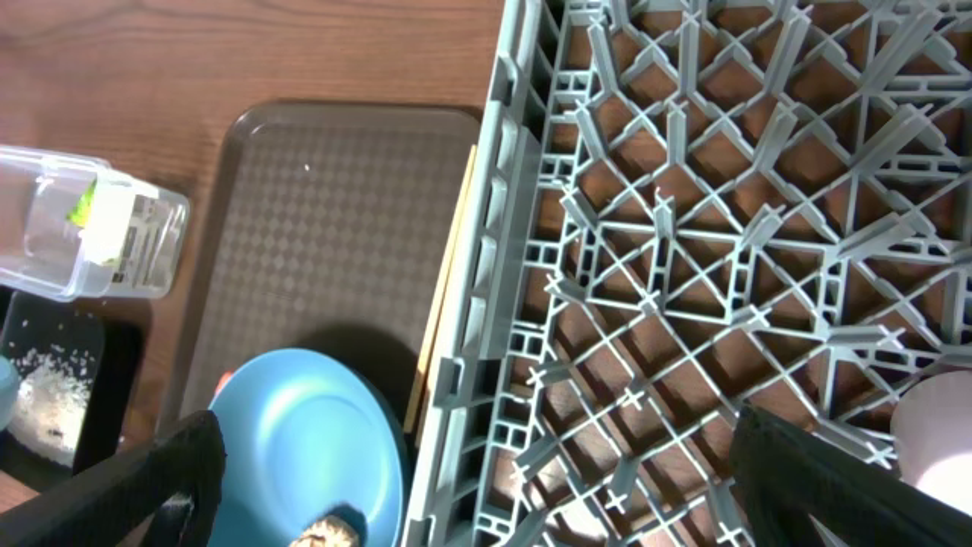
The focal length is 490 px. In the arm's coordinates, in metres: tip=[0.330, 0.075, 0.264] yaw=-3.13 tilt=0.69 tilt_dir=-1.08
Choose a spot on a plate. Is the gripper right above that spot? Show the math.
Plate: pixel (312, 438)
Where the gripper would land: (621, 384)
Gap right in the image ≈ -0.260 m
Gap up in the image ≈ -0.052 m
Image right, in the arm's axes = (cos(yaw), sin(yaw)) = (cos(-3.13), sin(-3.13)) = (-1.000, -0.012)
Image up, in the arm's axes = (-sin(yaw), cos(yaw)) = (0.012, -1.000)
Move = gap right * image right + gap up * image up = -0.260 * (-1.000, -0.012) + (-0.052) * (0.012, -1.000) = (0.259, 0.055) m
Goal = tip + move = (0.330, 0.075) + (0.259, 0.055) = (0.589, 0.130) m
Length of the move = sqrt(0.259^2 + 0.055^2) = 0.265 m
Lined up (within 0.02 m)? 0.265 >= 0.02, so no
